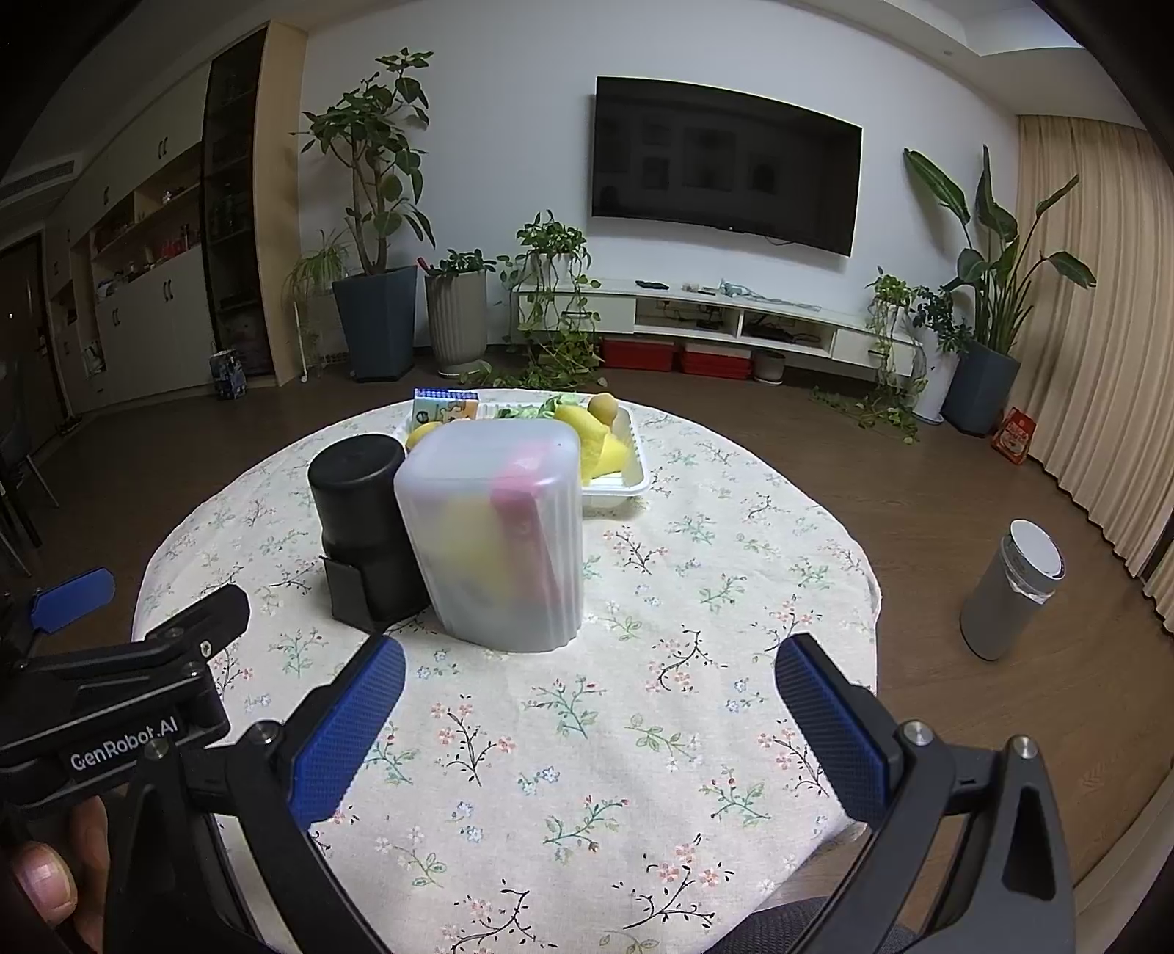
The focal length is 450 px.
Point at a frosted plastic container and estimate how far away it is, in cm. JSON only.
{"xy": [500, 536], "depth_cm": 23.6}
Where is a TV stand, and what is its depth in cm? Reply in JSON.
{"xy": [734, 323], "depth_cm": 187.6}
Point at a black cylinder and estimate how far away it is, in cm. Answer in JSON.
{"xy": [364, 522], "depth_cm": 25.5}
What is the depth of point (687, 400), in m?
1.827
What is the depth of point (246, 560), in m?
0.331
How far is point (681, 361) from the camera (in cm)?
207.1
